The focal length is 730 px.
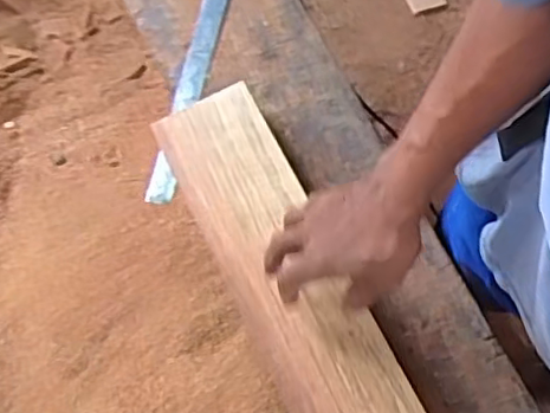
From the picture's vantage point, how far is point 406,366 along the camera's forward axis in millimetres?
713

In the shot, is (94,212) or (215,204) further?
(94,212)

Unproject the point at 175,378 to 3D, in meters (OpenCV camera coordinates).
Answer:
(-0.106, 0.187, 0.823)

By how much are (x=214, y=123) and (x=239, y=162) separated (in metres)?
0.054

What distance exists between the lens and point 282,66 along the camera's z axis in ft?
2.802

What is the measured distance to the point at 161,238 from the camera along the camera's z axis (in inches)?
38.30

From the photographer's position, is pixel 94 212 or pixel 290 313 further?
pixel 94 212

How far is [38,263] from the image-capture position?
104.8 centimetres

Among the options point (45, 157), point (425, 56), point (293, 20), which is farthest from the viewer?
point (425, 56)

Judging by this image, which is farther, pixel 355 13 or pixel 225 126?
pixel 355 13

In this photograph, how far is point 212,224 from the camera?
0.747 metres

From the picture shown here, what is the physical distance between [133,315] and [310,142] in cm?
30.3

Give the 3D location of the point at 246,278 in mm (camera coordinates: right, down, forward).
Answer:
(-26, 70, 722)

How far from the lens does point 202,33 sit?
2.914 feet

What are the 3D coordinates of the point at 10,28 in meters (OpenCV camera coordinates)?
(-0.465, -0.316, 1.407)

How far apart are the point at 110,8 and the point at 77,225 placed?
1.838 feet

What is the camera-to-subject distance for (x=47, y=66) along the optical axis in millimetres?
1368

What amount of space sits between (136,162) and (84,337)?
11.97 inches

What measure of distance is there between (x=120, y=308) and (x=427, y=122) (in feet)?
1.763

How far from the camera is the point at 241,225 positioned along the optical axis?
73.6 cm

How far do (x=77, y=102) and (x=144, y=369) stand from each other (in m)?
0.580

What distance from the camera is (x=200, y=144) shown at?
0.787 m

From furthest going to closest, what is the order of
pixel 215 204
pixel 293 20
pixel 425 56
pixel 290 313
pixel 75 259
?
1. pixel 425 56
2. pixel 75 259
3. pixel 293 20
4. pixel 215 204
5. pixel 290 313
